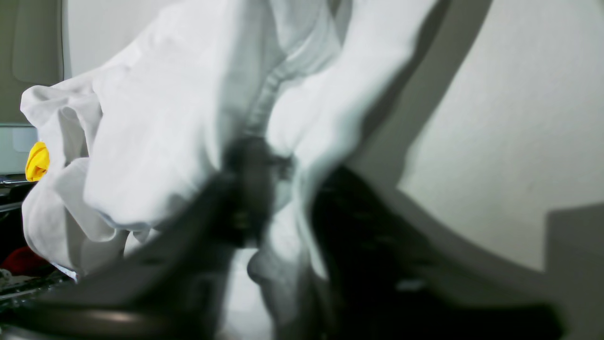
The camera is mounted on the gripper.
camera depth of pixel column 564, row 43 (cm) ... 7
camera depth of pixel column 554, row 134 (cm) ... 7
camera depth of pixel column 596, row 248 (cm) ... 6
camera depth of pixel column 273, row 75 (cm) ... 11
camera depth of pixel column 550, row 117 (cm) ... 7
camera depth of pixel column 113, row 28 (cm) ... 32
